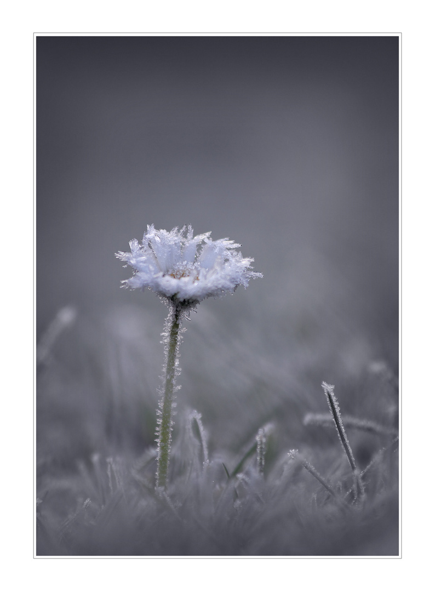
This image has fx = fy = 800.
(1) What distance is the frozen grass blade at [343, 437] from the camera at?
Options: 0.113m | 0.186m
Solution: 0.113m
(2) What distance separates pixel [164, 508] from the camera?
Options: 0.031m | 0.058m | 0.107m | 0.199m
Solution: 0.107m
(3) Pixel [204, 88] is how far from the camera?
Options: 0.170m | 0.099m | 0.292m | 0.057m
Solution: 0.170m
(4) How far from the camera would you say pixel [215, 502] is?
Options: 0.062m | 0.112m
Solution: 0.112m
(5) What's the z-distance of pixel [334, 70] from the camera?
Options: 0.035m | 0.167m | 0.076m
Solution: 0.167m
(6) In three-dimensional space, how far apart are pixel [215, 502] and the frozen grass blade at [343, 437] (metres)?
Solution: 0.020m.
(7) How far is pixel [164, 508] from pixel [204, 88]?
Options: 0.022m | 0.096m | 0.046m
Solution: 0.096m
